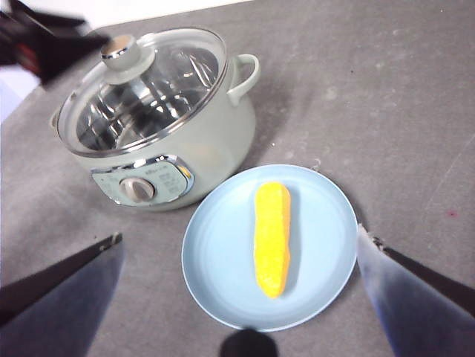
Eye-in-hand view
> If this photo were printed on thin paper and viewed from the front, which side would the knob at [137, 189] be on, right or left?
Left.
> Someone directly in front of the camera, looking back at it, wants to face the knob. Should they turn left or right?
Right.
